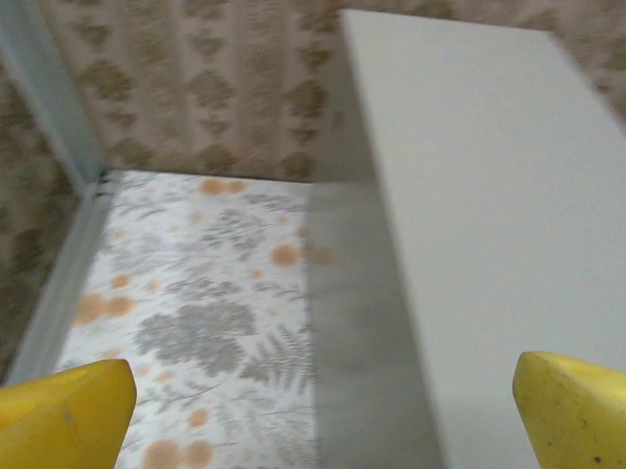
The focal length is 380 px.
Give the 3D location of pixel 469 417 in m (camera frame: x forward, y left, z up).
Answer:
(0.158, -0.064, -0.076)

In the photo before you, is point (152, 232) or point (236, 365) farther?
point (152, 232)

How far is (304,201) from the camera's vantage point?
664mm

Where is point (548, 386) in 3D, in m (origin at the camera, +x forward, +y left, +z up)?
(0.081, -0.050, -0.032)

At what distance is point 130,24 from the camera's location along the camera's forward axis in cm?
47.0

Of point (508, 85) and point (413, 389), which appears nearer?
point (413, 389)

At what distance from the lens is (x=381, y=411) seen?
22.2cm

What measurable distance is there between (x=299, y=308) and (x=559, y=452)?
0.48 meters

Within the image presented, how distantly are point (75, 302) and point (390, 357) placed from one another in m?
0.49

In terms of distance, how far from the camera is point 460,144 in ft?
0.84

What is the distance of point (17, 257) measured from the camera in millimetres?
503

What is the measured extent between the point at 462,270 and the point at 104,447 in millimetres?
173

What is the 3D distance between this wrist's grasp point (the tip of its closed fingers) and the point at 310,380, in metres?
0.43

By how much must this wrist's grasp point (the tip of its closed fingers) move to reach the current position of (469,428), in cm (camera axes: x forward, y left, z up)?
(6.2, -6.1, -4.5)

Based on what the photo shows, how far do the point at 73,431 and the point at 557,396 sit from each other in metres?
0.10

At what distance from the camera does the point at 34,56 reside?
47.8cm

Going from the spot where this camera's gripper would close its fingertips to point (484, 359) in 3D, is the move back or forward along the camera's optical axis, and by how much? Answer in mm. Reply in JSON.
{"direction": "forward", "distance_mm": 80}

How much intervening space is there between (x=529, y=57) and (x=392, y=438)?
33.7cm

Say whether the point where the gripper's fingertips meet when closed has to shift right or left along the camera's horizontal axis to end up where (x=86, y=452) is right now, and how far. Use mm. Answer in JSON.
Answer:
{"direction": "left", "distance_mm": 49}

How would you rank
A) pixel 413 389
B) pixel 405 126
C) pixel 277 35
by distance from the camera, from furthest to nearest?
pixel 277 35 > pixel 405 126 > pixel 413 389

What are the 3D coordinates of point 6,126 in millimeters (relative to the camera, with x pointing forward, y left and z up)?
(469, 385, 135)

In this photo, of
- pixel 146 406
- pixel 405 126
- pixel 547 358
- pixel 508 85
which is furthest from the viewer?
pixel 146 406

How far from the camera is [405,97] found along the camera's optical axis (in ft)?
0.91

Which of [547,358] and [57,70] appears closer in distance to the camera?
[547,358]

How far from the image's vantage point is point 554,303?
0.20m

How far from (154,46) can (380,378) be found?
0.49 m

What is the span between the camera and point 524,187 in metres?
0.24
